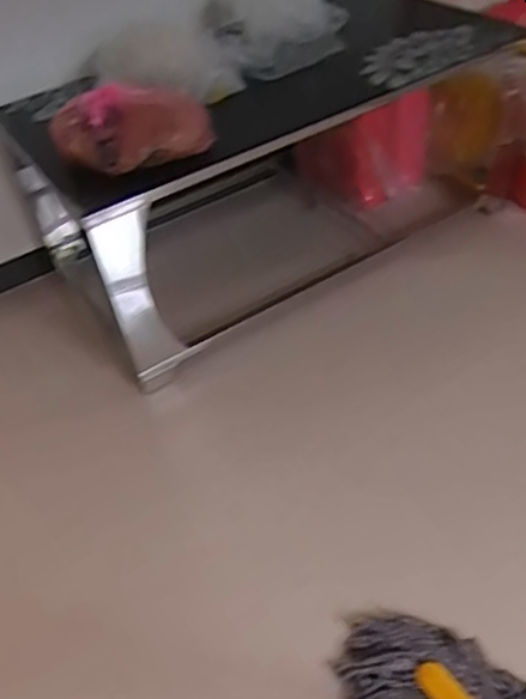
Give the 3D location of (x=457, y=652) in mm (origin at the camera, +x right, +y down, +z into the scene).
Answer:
(325, 509, 1112)

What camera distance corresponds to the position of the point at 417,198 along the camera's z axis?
7.246ft

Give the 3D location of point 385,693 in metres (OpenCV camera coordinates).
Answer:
(0.200, 0.565, 1.087)

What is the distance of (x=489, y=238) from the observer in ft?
6.902

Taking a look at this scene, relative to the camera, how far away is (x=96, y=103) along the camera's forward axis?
1.424m

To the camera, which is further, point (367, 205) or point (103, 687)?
point (367, 205)

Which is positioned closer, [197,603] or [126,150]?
[126,150]

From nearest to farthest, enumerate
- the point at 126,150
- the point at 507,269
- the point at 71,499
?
1. the point at 126,150
2. the point at 71,499
3. the point at 507,269

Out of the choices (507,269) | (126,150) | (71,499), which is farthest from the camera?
(507,269)

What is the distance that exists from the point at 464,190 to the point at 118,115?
125.0cm

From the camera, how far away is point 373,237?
224.2cm

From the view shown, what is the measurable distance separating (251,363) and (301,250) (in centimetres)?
58.4

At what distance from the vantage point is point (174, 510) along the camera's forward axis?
1934 millimetres

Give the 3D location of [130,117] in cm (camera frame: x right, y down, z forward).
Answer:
(-27.2, -47.4, 139.4)

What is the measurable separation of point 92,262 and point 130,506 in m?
0.724

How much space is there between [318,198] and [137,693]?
1.578m

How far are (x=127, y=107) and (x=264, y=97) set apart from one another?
0.415 metres

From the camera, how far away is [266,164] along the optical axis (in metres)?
2.253

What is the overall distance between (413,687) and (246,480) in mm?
902

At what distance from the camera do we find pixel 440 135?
6.989ft

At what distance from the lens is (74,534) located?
1887mm

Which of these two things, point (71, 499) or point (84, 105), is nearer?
point (84, 105)

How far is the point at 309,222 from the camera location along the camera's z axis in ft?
7.183
